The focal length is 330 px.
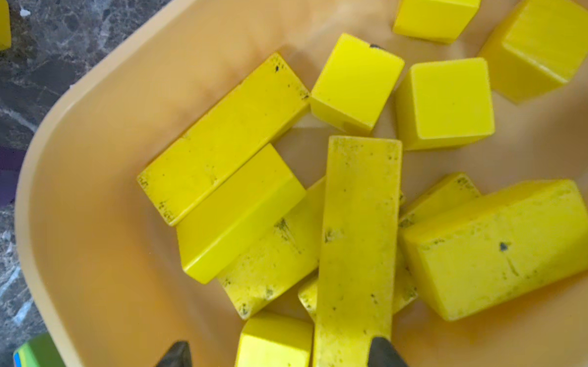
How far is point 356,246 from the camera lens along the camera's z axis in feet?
0.447

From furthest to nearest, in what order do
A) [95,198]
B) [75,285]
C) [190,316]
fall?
[190,316]
[95,198]
[75,285]

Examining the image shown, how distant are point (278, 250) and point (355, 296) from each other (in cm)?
3.9

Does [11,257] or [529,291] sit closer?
[529,291]

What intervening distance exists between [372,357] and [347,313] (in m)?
0.041

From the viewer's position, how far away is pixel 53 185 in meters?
0.121

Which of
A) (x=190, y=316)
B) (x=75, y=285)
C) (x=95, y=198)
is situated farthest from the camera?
(x=190, y=316)

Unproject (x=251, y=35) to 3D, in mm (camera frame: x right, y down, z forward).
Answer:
(-20, -63, 148)

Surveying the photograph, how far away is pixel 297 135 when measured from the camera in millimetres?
171

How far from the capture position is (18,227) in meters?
0.112

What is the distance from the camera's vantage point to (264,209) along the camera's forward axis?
141 millimetres

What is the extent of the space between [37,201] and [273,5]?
4.62 inches

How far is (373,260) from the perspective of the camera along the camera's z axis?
0.445ft

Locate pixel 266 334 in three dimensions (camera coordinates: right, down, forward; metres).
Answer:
(-0.012, 0.059, 0.141)

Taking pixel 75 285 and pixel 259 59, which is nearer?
pixel 75 285

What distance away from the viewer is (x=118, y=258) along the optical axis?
0.145 metres

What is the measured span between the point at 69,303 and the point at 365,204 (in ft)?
0.375

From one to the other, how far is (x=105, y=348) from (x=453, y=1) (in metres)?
0.184

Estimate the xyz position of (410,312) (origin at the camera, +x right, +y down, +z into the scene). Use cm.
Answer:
(5.4, 5.6, 16.0)

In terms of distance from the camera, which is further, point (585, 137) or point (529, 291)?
point (585, 137)

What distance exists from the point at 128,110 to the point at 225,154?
0.150 ft

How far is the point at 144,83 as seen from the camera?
5.07 inches

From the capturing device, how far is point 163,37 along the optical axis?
0.116m
